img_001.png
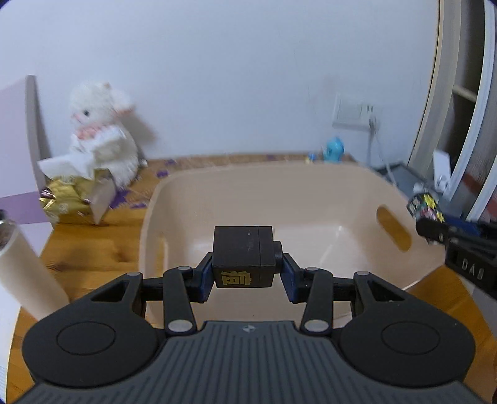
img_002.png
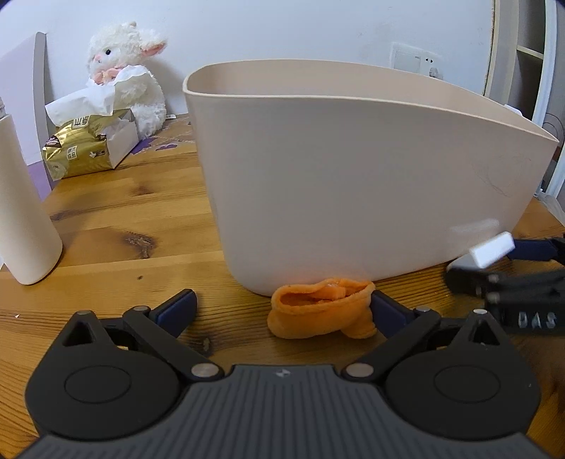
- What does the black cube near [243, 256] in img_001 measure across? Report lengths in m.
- That'd be about 0.042 meters.
